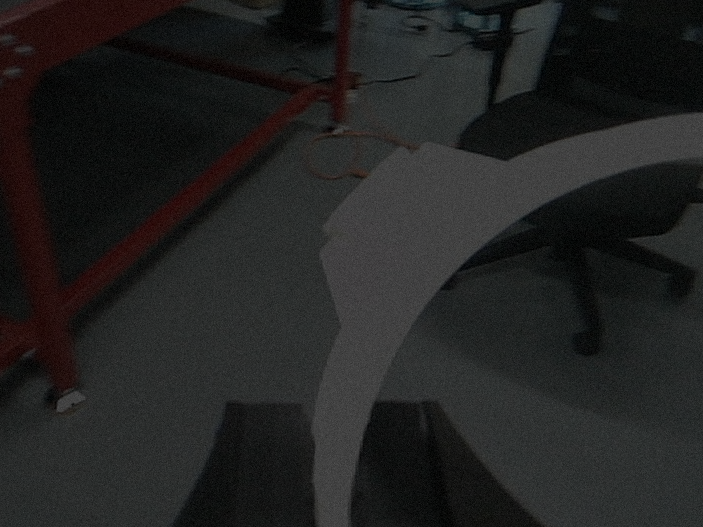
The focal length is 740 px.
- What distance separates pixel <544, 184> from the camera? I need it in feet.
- 0.3 ft.
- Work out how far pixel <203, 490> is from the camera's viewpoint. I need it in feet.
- 0.3 ft.
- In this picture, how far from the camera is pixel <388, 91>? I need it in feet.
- 9.2 ft.
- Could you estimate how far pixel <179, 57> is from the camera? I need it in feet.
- 8.4 ft.
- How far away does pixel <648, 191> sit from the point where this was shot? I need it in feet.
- 5.0 ft.
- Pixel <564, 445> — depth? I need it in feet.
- 4.9 ft.
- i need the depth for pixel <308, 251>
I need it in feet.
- 6.4 ft.
